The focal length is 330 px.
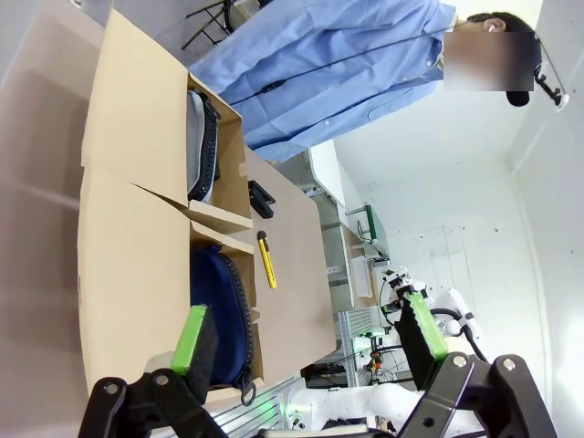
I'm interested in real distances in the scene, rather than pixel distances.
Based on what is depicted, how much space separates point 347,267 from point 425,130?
1.950 metres

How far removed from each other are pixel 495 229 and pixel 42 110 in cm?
393.1

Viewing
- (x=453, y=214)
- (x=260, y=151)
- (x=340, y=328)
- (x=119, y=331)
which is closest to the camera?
(x=119, y=331)

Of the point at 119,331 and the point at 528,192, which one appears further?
the point at 528,192

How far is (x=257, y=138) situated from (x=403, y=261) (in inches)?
120.99

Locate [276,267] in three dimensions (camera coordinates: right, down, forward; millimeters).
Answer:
(-39, 116, 865)

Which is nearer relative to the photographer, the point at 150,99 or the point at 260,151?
the point at 150,99

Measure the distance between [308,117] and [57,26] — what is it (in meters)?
0.666

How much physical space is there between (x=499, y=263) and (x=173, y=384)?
150.27 inches

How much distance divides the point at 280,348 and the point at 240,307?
0.376m

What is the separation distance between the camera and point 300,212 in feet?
3.746

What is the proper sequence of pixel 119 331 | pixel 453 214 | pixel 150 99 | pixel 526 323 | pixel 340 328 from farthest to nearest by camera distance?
pixel 453 214 > pixel 526 323 > pixel 340 328 > pixel 150 99 > pixel 119 331

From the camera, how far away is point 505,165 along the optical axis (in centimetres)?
342.7

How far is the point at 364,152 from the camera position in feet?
11.901

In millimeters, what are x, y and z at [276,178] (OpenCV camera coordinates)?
(-45, -138, 1000)

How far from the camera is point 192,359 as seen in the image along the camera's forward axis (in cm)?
10.0

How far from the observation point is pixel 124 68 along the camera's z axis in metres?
0.343

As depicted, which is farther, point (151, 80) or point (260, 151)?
point (260, 151)

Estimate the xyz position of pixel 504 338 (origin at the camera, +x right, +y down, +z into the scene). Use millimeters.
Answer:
(2213, 1191, 2813)

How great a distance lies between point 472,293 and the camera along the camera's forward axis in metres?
3.142

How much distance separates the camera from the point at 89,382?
0.643ft

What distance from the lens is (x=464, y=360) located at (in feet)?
0.282

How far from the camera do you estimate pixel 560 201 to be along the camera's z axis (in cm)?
246.6
